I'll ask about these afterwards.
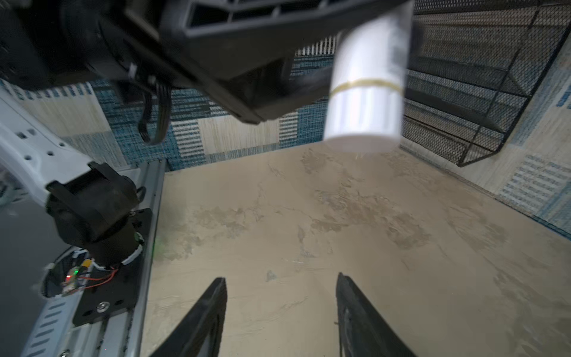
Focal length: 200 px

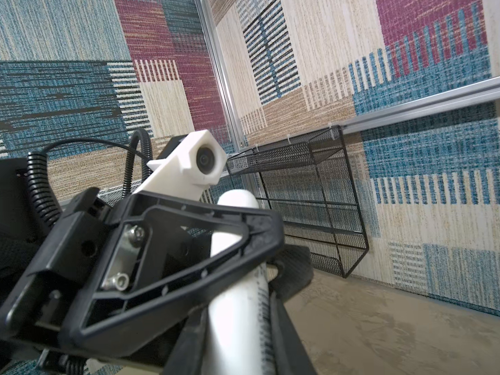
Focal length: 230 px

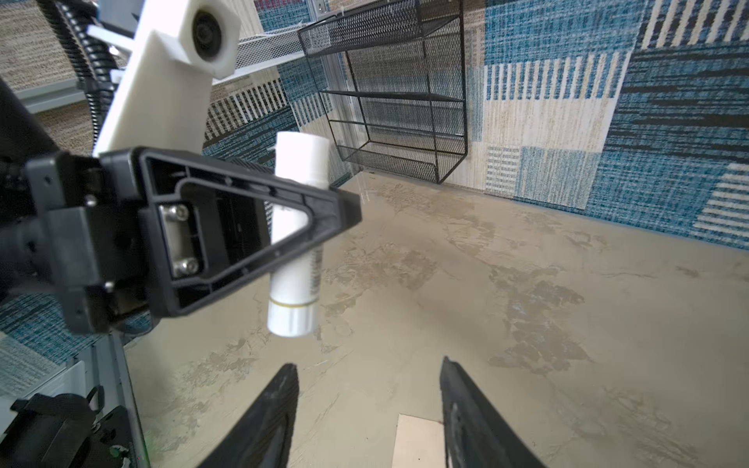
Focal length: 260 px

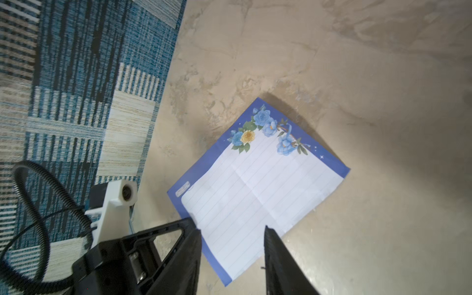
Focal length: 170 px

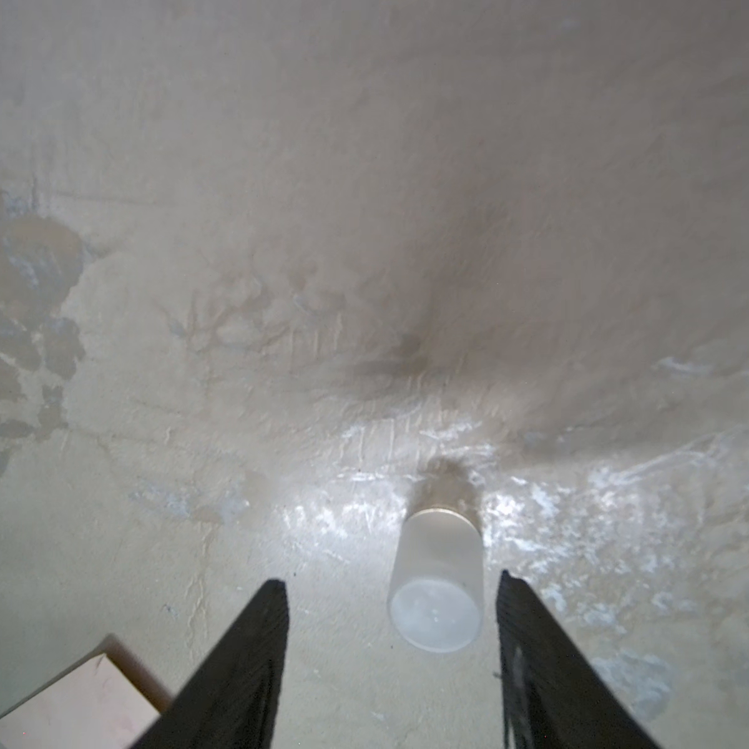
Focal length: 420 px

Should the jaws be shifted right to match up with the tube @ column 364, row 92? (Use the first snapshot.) Yes.
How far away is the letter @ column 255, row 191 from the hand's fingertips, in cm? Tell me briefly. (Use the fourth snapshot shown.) 11.1 cm, roughly.
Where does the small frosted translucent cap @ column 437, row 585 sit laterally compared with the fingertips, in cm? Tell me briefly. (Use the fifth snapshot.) Around 1.2 cm right.
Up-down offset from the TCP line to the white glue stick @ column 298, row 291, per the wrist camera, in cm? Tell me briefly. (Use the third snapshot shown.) Move 0.8 cm up.
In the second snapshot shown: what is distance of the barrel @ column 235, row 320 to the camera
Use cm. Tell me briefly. Roughly 7.7 cm from the viewpoint.
